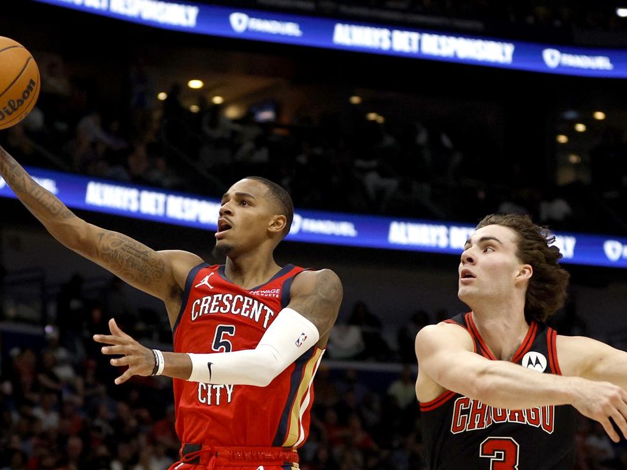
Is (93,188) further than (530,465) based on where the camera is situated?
Yes

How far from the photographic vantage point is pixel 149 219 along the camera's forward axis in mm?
17201

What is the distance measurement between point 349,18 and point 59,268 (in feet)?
23.7

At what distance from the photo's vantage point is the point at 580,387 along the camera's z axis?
11.0 feet

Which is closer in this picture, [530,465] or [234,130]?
[530,465]

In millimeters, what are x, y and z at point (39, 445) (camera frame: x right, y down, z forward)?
(-3001, 2308, 12077)

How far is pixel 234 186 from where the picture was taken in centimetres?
572

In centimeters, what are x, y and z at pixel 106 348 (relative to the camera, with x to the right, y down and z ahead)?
(-71, 39, 378)

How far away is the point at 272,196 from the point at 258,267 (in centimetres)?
38

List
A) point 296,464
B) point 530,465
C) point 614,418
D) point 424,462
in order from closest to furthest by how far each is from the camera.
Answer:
point 614,418 → point 530,465 → point 296,464 → point 424,462

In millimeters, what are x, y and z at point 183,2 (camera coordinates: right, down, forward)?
(-2317, -4152, 19650)

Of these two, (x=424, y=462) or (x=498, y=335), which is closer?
(x=498, y=335)

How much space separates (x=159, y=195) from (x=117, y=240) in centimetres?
1196

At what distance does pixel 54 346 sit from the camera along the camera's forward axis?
14.1 m

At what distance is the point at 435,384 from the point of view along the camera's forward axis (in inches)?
173

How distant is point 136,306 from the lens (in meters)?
19.4

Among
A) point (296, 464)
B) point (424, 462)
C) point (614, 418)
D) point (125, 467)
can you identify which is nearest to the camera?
point (614, 418)

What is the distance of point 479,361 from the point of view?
3.79 meters

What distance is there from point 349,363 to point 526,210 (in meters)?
4.79

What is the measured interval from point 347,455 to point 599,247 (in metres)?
8.01

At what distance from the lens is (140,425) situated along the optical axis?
44.7 feet

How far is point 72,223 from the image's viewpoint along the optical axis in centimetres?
525

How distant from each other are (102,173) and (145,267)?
11663 mm
